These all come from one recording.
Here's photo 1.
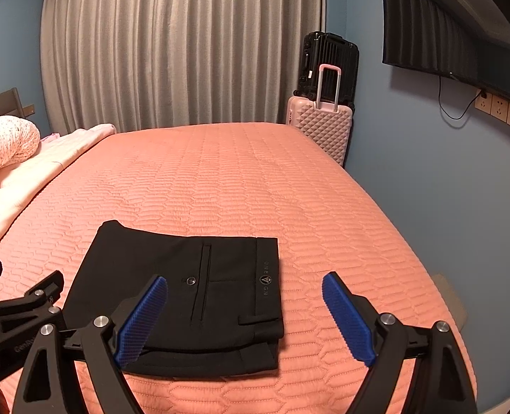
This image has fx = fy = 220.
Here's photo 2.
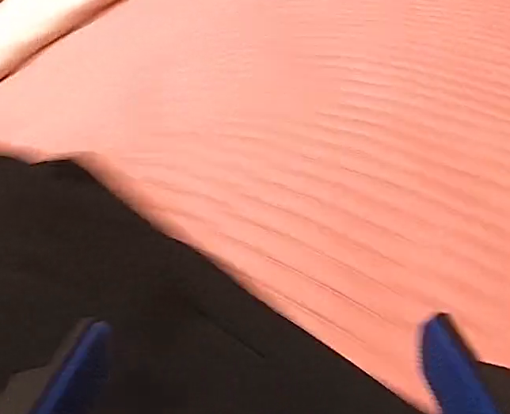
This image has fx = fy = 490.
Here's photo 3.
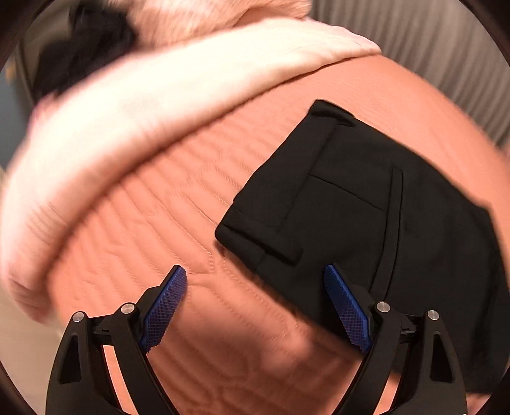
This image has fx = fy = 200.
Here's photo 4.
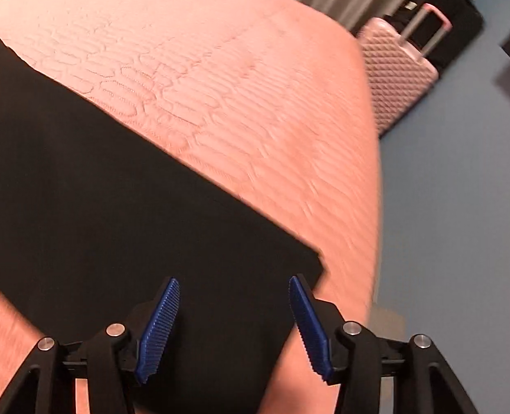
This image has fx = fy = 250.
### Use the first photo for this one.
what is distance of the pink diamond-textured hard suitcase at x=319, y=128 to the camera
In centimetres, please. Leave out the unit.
127.1

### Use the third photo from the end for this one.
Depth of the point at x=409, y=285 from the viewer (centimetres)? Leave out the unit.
25.2

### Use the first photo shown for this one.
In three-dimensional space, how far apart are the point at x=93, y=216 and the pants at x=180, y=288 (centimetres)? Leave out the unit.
33.7

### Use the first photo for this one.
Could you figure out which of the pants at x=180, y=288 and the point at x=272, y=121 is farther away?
point at x=272, y=121

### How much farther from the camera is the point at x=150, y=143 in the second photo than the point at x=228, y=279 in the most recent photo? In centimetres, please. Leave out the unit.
22.3

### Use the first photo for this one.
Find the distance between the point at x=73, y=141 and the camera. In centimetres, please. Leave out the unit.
81.5

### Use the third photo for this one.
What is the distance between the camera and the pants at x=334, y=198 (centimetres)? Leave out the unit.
12.9

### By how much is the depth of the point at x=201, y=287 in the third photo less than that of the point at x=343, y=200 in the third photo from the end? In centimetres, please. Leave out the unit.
19.2

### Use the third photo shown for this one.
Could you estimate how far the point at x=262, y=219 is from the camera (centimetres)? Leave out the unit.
12.1

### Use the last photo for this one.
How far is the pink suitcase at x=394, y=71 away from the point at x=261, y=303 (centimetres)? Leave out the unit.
123.0

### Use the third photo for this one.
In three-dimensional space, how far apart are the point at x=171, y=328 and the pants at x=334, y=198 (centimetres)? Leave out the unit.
13.8

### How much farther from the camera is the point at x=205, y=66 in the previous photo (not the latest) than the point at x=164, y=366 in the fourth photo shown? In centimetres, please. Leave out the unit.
6.8

